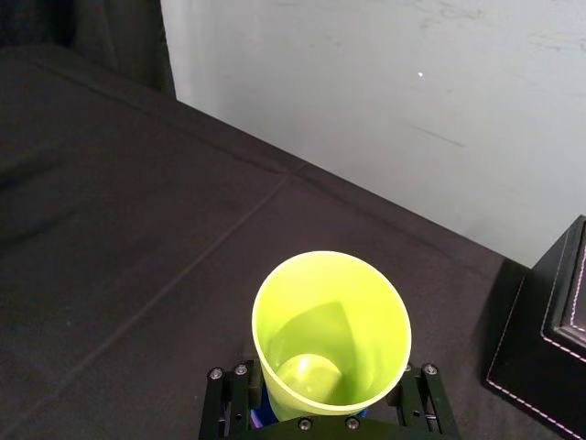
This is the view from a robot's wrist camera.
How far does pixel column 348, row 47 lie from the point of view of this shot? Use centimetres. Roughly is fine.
62
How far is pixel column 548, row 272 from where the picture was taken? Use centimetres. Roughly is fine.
28
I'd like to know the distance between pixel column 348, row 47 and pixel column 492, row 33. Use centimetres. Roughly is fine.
23
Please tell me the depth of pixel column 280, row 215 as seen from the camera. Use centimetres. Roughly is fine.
40
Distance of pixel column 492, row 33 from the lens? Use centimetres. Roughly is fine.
49
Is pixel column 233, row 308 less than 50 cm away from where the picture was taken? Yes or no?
Yes.
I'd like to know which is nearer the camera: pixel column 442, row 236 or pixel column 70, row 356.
pixel column 70, row 356
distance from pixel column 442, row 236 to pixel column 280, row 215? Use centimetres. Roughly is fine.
18
